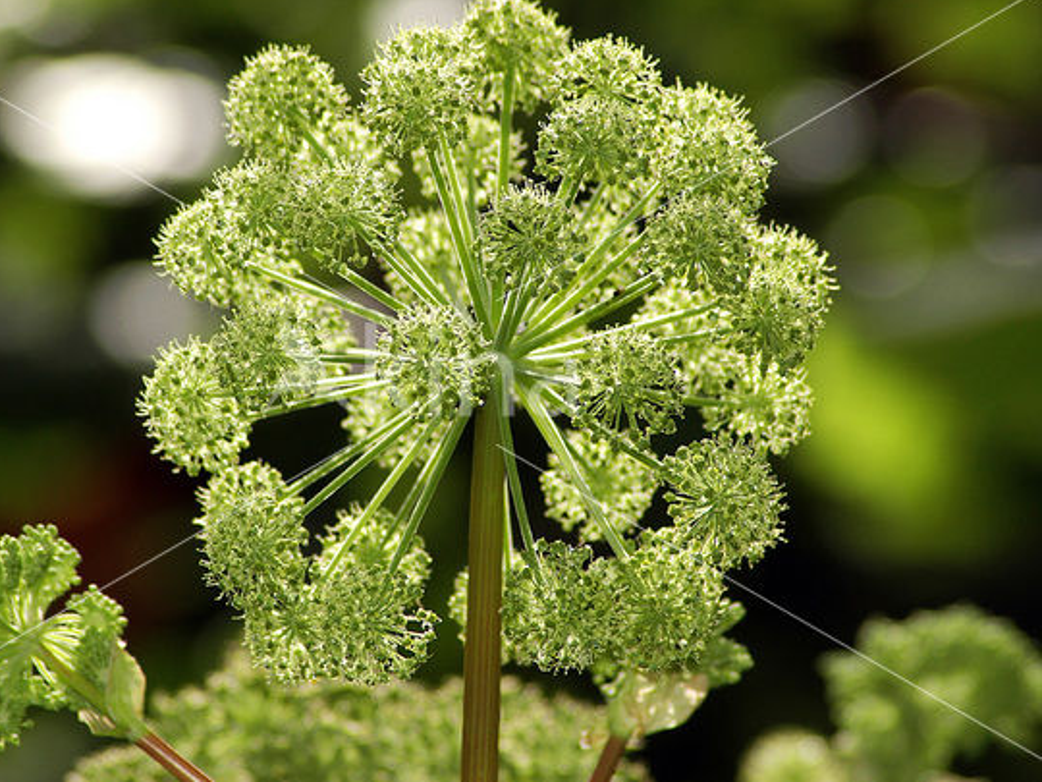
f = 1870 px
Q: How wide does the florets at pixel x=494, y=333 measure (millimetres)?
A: 141 mm.
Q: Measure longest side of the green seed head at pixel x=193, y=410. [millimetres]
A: 28 mm.
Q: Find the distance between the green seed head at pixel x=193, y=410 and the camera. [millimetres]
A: 395 mm.
